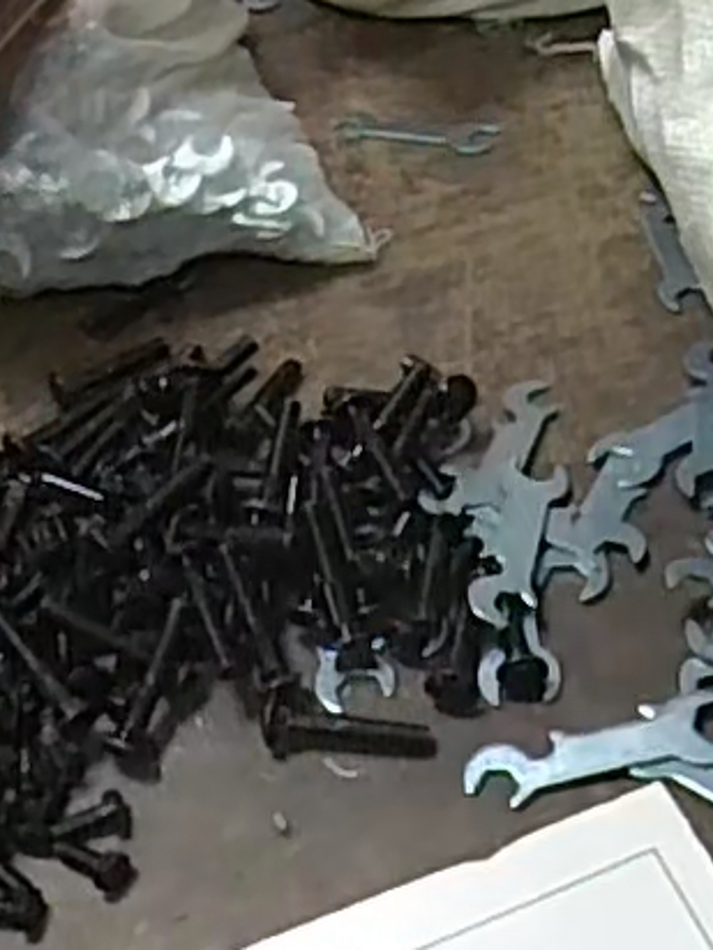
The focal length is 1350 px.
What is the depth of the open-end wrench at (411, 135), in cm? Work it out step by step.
Edge pixels: (337, 131), (499, 136)
True size across the line of sight ≈ 9.0 cm
Apparent size = sqrt((499 - 337)^2 + (136 - 131)^2) = 162 px
Depth = focal length * true size / apparent size = 1350 * 9.0 / 162 = 75.0 cm
